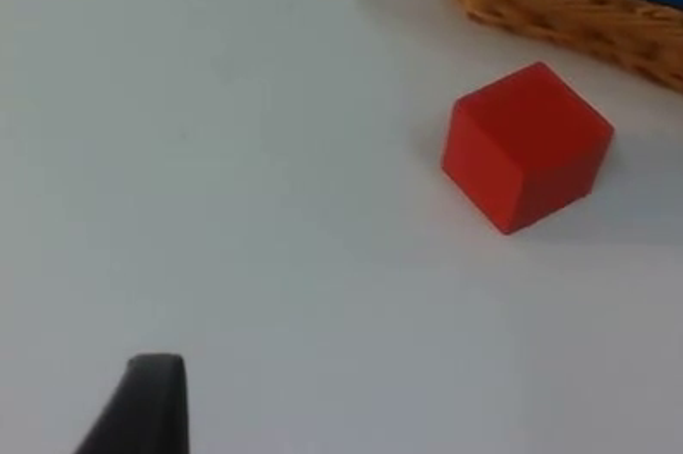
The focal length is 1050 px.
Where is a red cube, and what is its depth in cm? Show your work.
Location: (525, 147)
Edges: (474, 92), (576, 199)
Size in the image = √((576 - 474)² + (199 - 92)²) = 148 px
Physical size ≈ 6.9 cm
Distance = focal length × physical size / size in the image = 1050 × 6.9 / 148 = 49.0 cm
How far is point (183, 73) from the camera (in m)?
0.55
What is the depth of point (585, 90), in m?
0.53
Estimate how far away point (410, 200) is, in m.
0.49
